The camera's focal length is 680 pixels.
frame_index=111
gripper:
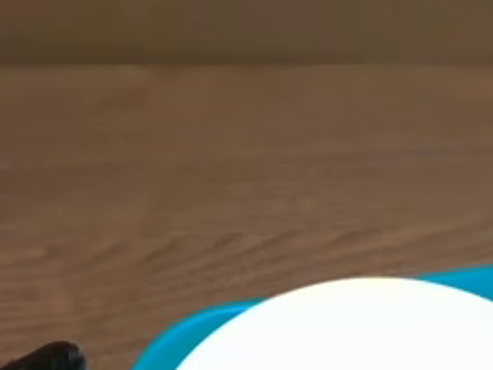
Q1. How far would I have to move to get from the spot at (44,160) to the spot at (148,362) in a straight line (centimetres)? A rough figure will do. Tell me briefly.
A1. My estimate is 21 centimetres.

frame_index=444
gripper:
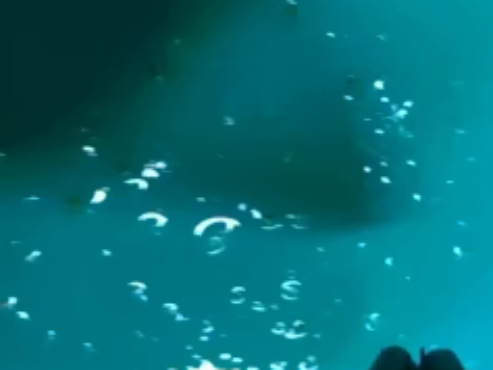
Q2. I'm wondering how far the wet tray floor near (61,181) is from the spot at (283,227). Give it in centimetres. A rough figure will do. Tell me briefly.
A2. It's about 3 centimetres.

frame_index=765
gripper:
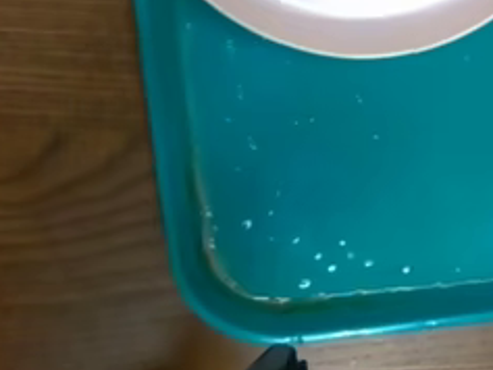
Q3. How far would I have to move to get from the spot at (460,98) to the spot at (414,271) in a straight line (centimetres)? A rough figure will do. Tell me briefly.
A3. Somewhere around 9 centimetres.

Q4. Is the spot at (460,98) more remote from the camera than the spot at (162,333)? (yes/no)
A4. no

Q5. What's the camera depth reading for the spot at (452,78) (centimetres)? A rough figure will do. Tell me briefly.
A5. Estimated at 29 centimetres.

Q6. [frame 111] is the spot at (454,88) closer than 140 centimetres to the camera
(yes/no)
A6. yes

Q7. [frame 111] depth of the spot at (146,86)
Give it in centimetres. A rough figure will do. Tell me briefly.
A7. 58 centimetres, roughly.

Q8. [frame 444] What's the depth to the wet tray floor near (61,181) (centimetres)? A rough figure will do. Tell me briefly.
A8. Close to 10 centimetres.

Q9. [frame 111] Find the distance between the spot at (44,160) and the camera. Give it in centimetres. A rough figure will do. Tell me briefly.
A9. 49 centimetres or so.

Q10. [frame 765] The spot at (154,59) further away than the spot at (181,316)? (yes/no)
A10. no

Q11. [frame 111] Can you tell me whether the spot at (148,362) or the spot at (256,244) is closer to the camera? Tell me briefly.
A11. That would be the spot at (148,362).

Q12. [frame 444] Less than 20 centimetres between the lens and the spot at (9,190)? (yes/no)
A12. yes

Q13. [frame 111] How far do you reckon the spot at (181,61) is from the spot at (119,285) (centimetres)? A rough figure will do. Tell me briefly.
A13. Just about 29 centimetres.

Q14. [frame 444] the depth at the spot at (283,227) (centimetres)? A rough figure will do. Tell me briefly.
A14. It's roughly 10 centimetres from the lens.

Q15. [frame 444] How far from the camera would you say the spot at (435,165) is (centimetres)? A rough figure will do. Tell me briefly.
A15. Approximately 10 centimetres.

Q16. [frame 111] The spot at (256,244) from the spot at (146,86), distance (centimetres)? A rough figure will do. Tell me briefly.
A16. It comes to 23 centimetres.

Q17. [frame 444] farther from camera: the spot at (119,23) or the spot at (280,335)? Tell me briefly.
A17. The farther one is the spot at (280,335).

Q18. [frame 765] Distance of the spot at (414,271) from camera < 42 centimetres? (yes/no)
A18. yes

